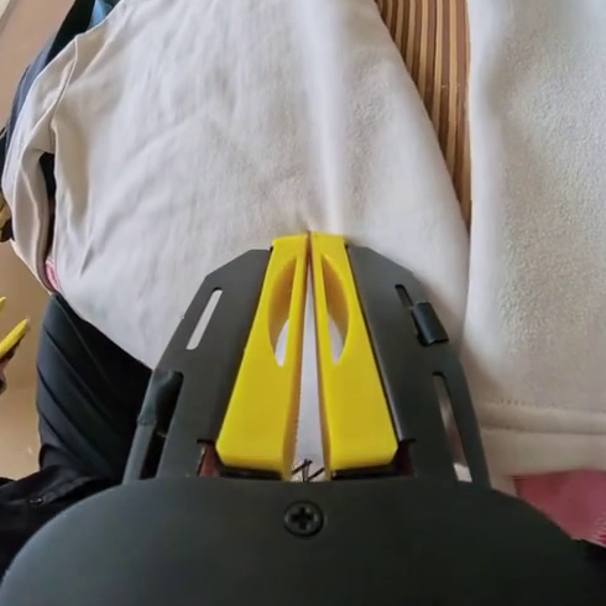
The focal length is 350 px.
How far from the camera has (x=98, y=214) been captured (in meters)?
0.36

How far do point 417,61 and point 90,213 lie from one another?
0.41 meters

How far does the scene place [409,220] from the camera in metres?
0.14

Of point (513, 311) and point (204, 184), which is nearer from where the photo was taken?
point (513, 311)

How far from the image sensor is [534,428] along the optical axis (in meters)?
0.11

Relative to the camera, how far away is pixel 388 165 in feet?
0.50

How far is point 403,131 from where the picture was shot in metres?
0.15

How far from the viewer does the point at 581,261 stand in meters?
0.10

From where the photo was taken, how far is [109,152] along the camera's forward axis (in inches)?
14.21

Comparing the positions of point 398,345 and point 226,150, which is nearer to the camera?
point 398,345

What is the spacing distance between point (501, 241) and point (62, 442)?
618 millimetres

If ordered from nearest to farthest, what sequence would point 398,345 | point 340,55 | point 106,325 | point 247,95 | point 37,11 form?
point 398,345
point 340,55
point 247,95
point 106,325
point 37,11

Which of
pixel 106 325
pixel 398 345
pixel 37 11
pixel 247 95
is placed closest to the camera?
pixel 398 345

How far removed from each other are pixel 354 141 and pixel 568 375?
0.466ft

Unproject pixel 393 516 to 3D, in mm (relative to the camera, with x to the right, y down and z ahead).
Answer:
(14, 35, 50)

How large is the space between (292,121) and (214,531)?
220 millimetres

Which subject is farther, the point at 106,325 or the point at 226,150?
the point at 106,325

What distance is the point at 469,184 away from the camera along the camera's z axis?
5.60 inches

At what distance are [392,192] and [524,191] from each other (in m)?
0.06

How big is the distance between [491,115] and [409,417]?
117mm

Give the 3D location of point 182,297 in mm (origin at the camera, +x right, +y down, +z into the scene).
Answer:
(-92, -3, 256)

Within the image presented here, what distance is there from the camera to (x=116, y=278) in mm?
323

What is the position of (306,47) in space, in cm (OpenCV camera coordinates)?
(0.2, -17.6, 19.9)
